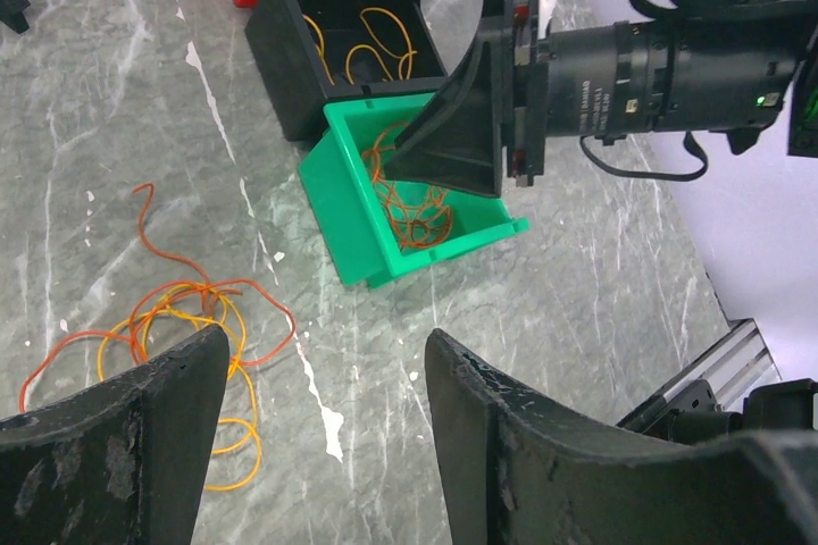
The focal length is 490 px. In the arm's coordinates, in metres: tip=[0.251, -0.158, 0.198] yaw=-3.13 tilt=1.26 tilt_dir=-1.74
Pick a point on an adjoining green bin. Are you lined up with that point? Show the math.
Adjoining green bin: at (372, 260)
Where the gripper would land if lowered straight down: (188, 386)
Error right in the image ≈ 0.103 m
Error up in the image ≈ 0.086 m
Image right, in the arm's axes = (cos(yaw), sin(yaw)) = (cos(-3.13), sin(-3.13)) = (-1.000, -0.012)
Image up, in the arm's axes = (-sin(yaw), cos(yaw)) = (0.012, -1.000)
Move = error right × image right + error up × image up = 0.103 × (-1.000, -0.012) + 0.086 × (0.012, -1.000) = (-0.102, -0.087) m
Goal = tip + move = (0.251, -0.158) + (-0.102, -0.087) = (0.149, -0.245) m
Distance to move = √((-0.102)² + (-0.087)²) = 0.134 m
Lined up (within 0.02 m)? 0.134 ≥ 0.02, so no
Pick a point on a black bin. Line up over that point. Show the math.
Black bin: at (281, 34)
Where the gripper would land if lowered straight down: (188, 386)
Error right in the image ≈ 0.024 m
Error up in the image ≈ 0.235 m
Image right, in the arm's axes = (cos(yaw), sin(yaw)) = (cos(-3.13), sin(-3.13)) = (-1.000, -0.012)
Image up, in the arm's axes = (-sin(yaw), cos(yaw)) = (0.012, -1.000)
Move = error right × image right + error up × image up = 0.024 × (-1.000, -0.012) + 0.235 × (0.012, -1.000) = (-0.021, -0.235) m
Goal = tip + move = (0.251, -0.158) + (-0.021, -0.235) = (0.230, -0.393) m
Distance to move = √((-0.021)² + (-0.235)²) = 0.236 m
Lined up before the move (within 0.02 m)? 0.236 ≥ 0.02, so no
